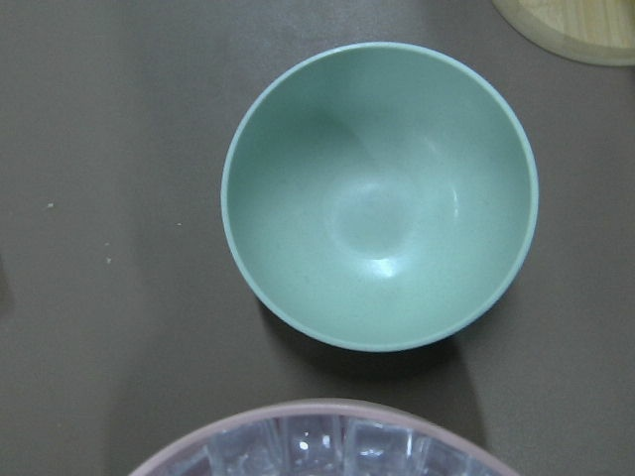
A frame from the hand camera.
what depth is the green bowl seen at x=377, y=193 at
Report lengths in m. That's 0.249m.
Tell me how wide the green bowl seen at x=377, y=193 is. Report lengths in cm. About 13.5cm, judging by the image.
